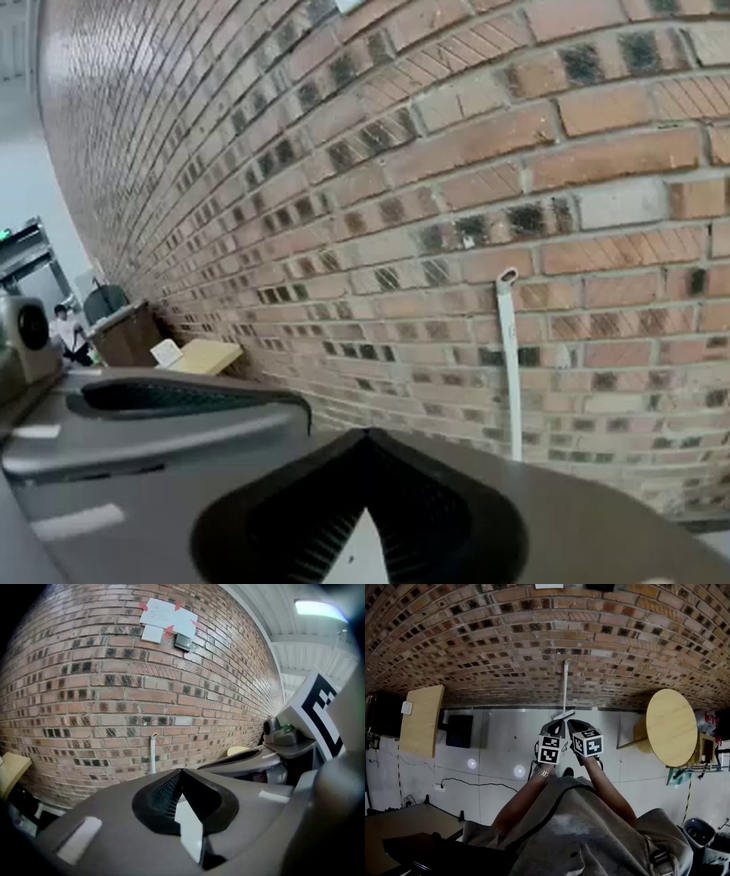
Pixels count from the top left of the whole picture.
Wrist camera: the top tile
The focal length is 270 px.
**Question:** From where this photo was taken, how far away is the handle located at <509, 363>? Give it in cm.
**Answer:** 45.4 cm.

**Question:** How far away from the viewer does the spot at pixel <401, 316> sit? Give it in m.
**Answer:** 0.545 m.

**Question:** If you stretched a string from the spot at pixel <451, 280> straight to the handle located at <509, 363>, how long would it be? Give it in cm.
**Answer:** 19.1 cm.

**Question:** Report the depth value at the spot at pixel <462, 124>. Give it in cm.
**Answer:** 32.4 cm.

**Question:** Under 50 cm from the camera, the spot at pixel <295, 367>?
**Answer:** Nope.

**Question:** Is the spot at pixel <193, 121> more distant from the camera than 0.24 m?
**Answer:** Yep.

